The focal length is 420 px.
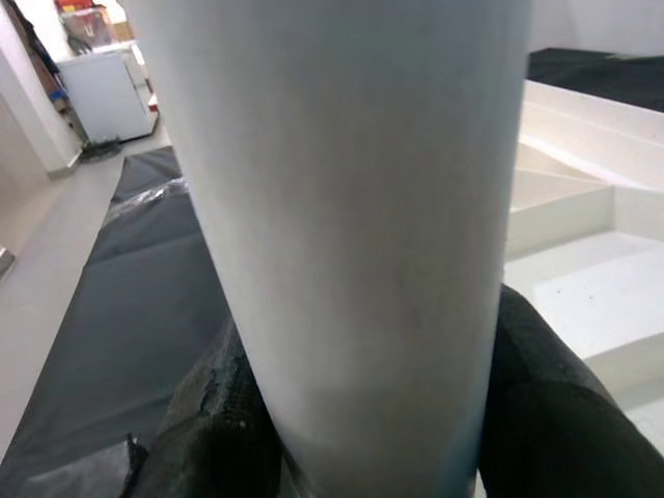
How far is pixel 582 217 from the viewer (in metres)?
0.310

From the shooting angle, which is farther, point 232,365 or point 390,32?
point 232,365

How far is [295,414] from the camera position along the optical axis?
0.058 m

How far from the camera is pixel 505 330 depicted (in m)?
0.067

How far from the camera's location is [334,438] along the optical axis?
5.7 centimetres

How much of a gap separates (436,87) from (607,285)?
0.278m

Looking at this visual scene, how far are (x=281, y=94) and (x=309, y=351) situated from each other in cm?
3.1

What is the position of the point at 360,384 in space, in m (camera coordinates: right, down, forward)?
(0.003, 0.017, 0.053)

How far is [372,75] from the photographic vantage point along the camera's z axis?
45 mm

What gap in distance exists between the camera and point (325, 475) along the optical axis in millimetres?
62

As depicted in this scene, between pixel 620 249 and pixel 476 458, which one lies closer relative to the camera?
pixel 476 458

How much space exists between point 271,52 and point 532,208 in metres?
0.299

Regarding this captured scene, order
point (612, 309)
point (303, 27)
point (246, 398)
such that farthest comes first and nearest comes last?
point (612, 309)
point (246, 398)
point (303, 27)

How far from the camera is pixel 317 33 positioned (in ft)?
0.139

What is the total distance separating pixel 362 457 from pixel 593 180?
37.7 cm

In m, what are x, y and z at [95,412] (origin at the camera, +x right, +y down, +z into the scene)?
(-0.168, 0.115, 0.295)

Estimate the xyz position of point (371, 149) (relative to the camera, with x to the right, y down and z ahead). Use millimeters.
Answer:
(4, -11, 49)

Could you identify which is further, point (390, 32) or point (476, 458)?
point (476, 458)

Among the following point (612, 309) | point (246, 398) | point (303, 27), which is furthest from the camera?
point (612, 309)

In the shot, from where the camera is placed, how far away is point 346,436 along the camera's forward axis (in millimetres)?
57

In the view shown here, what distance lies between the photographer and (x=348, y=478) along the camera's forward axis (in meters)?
0.060
